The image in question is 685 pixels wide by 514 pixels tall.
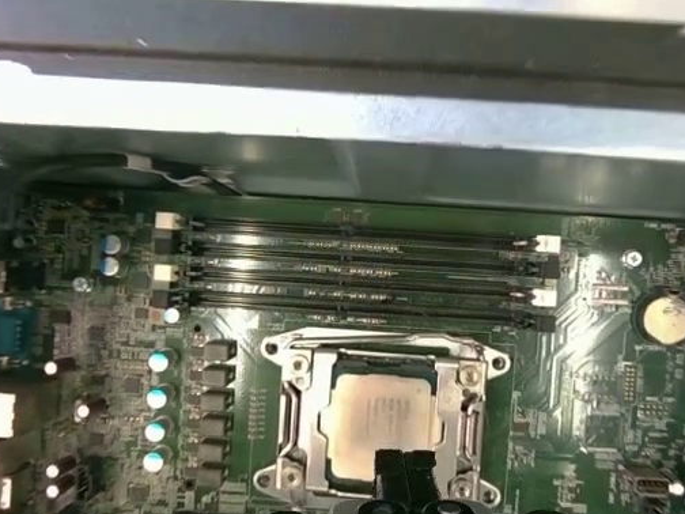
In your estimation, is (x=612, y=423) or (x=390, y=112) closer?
(x=390, y=112)

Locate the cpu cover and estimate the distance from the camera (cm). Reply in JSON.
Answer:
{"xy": [464, 404], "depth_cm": 21.5}

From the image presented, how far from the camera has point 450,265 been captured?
8.65 inches

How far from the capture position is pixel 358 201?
22.3cm

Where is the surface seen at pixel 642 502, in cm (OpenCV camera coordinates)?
(12.4, 10.1, 21.3)

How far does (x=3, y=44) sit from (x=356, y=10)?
5.0cm

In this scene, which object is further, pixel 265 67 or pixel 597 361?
pixel 597 361

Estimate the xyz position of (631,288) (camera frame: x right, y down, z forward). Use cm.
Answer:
(11.9, 1.3, 21.6)

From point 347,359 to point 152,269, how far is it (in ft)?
0.294

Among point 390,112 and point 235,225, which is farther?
point 235,225

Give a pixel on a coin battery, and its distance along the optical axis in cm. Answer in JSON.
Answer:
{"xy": [665, 320], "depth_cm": 20.9}

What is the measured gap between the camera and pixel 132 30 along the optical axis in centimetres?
7.6

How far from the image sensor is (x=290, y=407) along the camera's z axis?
222 millimetres

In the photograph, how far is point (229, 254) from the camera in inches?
8.89

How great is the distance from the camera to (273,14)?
75 millimetres

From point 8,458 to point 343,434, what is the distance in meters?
0.131

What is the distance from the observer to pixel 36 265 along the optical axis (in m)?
0.228

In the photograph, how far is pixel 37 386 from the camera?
21.8 cm
